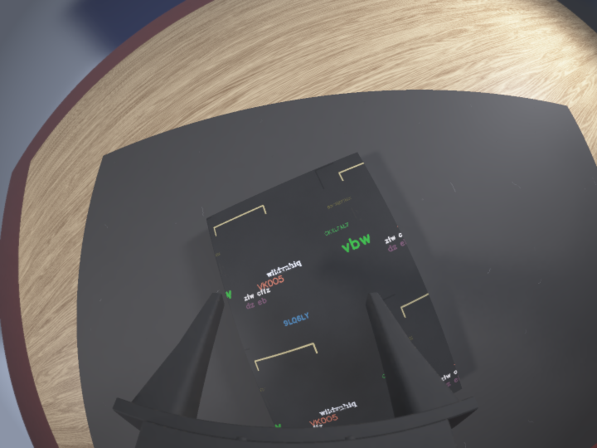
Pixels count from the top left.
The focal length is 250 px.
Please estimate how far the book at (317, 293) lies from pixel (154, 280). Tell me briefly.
Roughly 0.160 m in a straight line.
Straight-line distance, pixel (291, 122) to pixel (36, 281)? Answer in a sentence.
My estimate is 0.507 m.
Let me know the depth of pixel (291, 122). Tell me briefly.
0.235 m, roughly.
